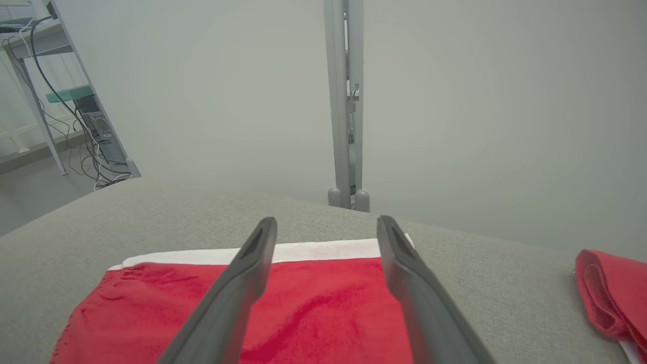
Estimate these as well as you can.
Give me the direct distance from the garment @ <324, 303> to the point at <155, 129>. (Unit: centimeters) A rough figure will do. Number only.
95
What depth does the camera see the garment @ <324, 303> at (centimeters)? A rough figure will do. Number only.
23
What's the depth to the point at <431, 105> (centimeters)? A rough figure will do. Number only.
50
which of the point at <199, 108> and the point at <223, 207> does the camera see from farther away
point at <199, 108>
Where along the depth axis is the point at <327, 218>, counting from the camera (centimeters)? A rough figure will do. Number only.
37
